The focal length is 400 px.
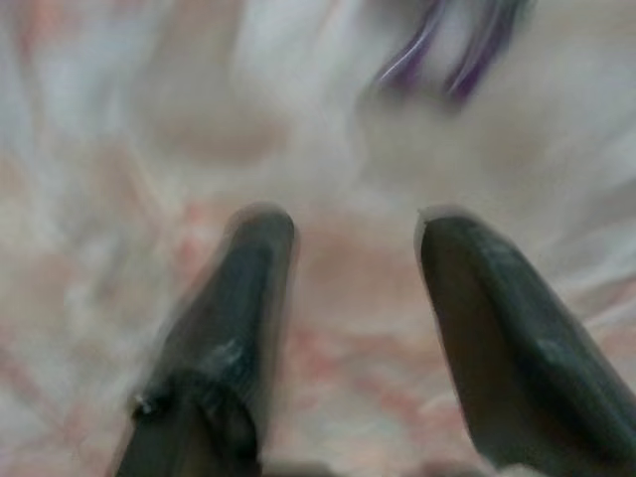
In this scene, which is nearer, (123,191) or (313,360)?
(123,191)

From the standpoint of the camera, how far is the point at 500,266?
0.067m

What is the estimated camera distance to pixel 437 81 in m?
0.141

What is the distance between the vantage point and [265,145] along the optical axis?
158mm

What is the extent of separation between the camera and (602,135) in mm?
156

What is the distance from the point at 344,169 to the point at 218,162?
0.169 feet

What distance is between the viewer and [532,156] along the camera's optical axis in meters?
0.161

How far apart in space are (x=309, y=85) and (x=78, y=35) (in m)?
0.077

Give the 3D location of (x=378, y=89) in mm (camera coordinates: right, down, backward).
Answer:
(25, -52, -143)

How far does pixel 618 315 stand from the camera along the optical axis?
0.236m

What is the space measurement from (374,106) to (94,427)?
32.2 centimetres

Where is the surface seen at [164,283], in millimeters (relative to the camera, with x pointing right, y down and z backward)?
(-75, 25, -207)

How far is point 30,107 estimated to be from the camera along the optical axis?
146 mm

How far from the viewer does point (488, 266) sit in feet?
0.221

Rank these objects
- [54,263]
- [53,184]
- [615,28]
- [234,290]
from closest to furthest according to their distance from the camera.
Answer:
[234,290] → [615,28] → [53,184] → [54,263]

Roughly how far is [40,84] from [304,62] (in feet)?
0.305

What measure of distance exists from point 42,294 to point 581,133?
0.866 ft

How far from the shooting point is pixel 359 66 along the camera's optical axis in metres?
0.138

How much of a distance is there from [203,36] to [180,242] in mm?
94

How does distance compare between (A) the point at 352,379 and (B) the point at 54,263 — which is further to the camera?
(A) the point at 352,379

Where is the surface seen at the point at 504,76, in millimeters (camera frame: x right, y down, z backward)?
(69, -56, -139)

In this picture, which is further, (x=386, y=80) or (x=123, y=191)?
(x=123, y=191)

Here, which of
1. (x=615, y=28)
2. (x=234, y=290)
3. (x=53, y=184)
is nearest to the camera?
(x=234, y=290)
